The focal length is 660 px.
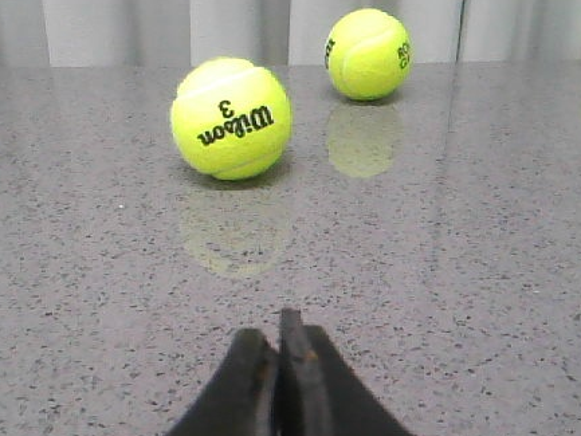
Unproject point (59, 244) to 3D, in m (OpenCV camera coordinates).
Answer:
(-0.113, 0.013, 0.320)

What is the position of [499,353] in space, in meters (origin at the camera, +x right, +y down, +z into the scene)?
(0.076, 0.049, 0.241)

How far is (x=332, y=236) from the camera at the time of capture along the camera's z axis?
323 millimetres

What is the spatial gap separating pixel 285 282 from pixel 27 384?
0.11 meters

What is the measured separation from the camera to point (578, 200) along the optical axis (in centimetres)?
35.6

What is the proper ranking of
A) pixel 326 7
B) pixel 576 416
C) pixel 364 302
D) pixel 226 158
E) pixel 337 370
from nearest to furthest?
pixel 337 370
pixel 576 416
pixel 364 302
pixel 226 158
pixel 326 7

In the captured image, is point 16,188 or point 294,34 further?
point 294,34

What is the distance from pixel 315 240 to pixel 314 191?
0.190ft

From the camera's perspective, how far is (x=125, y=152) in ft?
1.42

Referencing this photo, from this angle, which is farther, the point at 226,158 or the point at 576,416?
the point at 226,158

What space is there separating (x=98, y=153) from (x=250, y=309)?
0.700 ft

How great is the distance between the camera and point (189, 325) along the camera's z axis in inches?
10.16

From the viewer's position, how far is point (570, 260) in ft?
0.98

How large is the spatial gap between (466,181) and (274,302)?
0.533ft

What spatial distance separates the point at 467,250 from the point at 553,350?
2.97 inches

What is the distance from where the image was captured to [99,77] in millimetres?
615

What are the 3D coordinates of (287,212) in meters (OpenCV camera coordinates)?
(-0.001, -0.003, 0.348)

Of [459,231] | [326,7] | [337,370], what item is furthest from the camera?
[326,7]

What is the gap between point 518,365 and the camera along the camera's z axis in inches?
9.23

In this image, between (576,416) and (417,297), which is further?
(417,297)

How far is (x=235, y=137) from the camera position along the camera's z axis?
35.3cm

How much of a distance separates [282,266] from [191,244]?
0.05 m

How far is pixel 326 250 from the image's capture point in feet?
1.02
